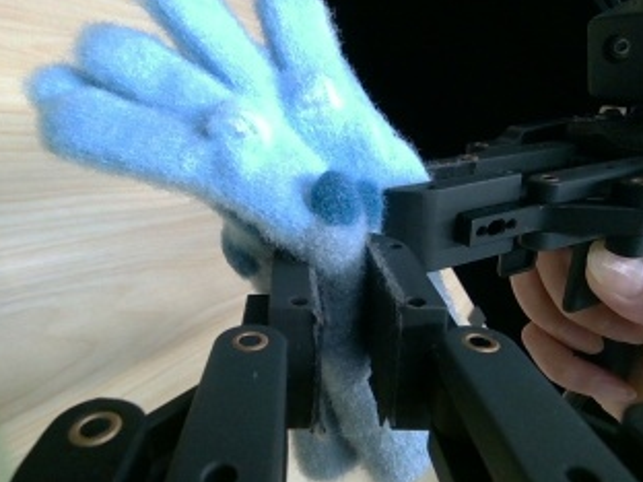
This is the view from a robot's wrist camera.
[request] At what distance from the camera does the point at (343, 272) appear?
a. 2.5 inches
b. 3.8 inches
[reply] b. 3.8 inches
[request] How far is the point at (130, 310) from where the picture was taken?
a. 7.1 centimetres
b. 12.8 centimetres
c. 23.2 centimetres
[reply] c. 23.2 centimetres
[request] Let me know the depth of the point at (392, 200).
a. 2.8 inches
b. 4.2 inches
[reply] b. 4.2 inches
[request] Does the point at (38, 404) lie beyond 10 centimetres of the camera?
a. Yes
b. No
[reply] a. Yes
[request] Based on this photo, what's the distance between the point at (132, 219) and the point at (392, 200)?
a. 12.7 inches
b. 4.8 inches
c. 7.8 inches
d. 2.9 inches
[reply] c. 7.8 inches
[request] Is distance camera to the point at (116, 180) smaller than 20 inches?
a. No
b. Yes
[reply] b. Yes
